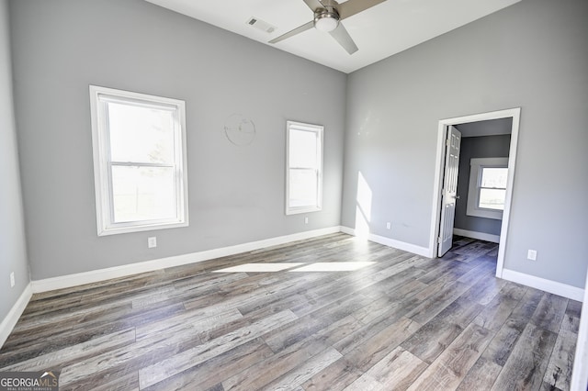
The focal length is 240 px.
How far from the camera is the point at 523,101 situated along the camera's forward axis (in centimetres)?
286

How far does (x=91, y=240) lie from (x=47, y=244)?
36 centimetres

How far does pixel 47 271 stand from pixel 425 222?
501cm

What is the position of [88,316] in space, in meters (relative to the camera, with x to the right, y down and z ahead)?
(-1.89, 1.11, 2.18)

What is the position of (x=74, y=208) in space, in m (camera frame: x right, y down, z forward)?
(-2.44, 0.15, 2.64)

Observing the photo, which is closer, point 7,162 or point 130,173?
point 7,162

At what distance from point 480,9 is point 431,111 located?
1.27m

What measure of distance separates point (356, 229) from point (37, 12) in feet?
17.4

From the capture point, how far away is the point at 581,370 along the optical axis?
104 cm

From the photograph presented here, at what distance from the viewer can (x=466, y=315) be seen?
2.30 m

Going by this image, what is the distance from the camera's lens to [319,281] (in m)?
2.94

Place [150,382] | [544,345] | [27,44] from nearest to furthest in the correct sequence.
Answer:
1. [150,382]
2. [544,345]
3. [27,44]

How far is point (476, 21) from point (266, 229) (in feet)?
13.9

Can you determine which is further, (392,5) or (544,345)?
(392,5)

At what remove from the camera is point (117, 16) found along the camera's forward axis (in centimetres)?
269

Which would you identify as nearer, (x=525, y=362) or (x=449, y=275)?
(x=525, y=362)

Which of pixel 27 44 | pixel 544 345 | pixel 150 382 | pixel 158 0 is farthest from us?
pixel 158 0

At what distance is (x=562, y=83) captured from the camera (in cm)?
262

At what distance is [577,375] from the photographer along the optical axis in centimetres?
107

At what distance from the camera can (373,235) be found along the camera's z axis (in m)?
4.62

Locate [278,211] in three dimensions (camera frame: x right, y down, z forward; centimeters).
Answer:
(-27, 29, 427)

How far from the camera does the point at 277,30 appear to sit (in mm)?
3377

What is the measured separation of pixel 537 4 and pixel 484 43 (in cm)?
53
